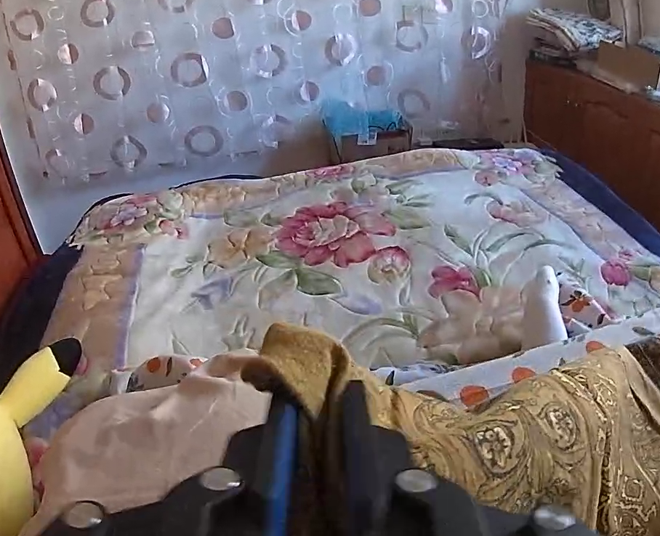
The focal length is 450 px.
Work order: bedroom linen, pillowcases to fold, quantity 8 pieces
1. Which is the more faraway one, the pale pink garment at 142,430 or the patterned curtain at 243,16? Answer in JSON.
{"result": "patterned curtain"}
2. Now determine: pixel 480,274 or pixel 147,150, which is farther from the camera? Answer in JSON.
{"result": "pixel 147,150"}
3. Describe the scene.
A gripper holds a gold patterned cloth over a bed with a floral cover. A pale pink cloth lies beside it, and a yellow object with a black tip is at the left edge. Behind the bed are a sheer curtain with circles and a wooden cabinet with things piled on top.
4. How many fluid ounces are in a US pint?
There are 16 US fluid ounces in a US pint.
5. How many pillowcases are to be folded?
8 pieces
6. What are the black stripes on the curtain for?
The curtain has no black stripes; it is pale with circles and rings on it.
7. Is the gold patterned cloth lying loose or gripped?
It is gripped, with part of it bunched up at the gripper's jaws.
